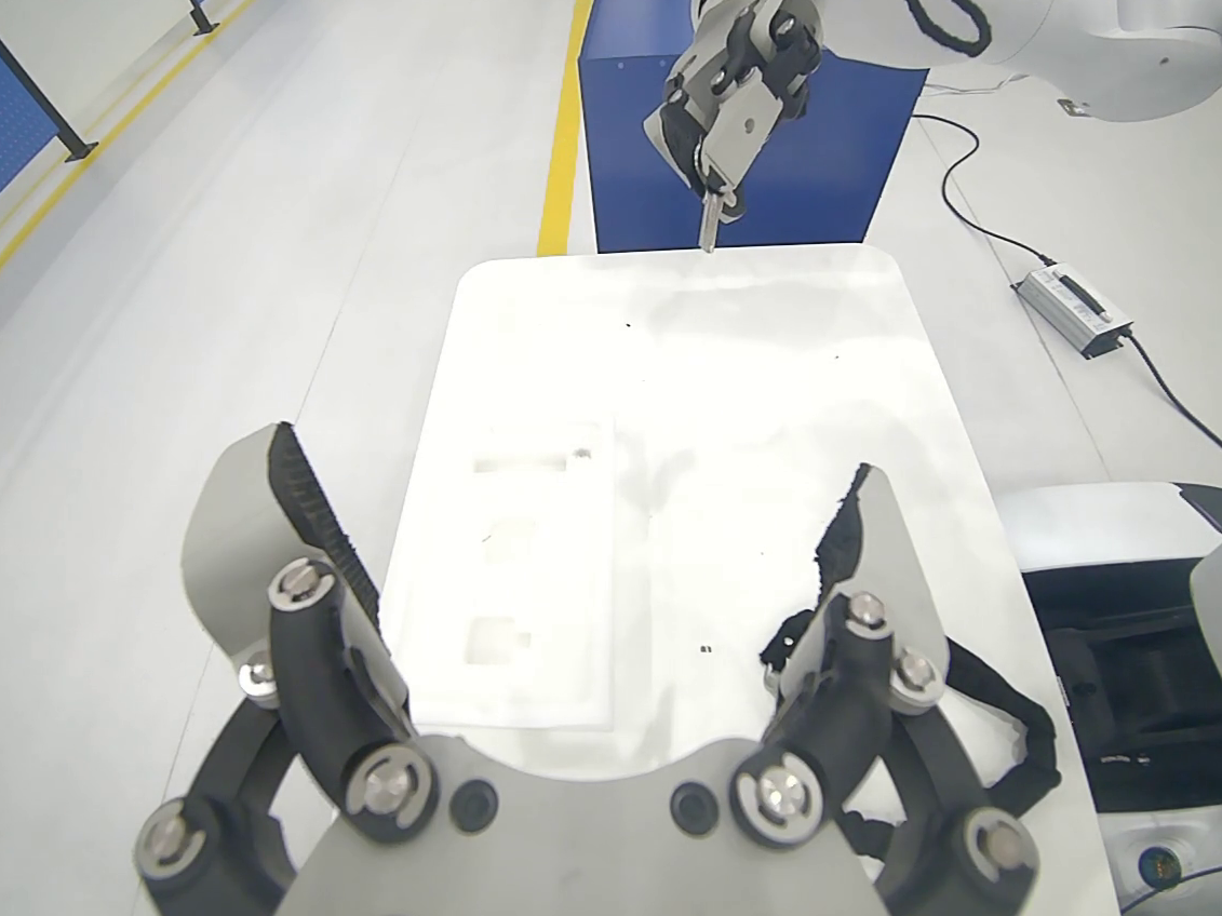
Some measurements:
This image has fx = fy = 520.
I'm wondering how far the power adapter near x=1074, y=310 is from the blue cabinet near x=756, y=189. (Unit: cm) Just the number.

116.8

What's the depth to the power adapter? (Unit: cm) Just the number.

126.6

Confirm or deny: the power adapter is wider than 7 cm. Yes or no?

yes

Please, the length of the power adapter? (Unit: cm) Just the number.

28.8

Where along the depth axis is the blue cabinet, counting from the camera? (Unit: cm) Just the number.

70.4

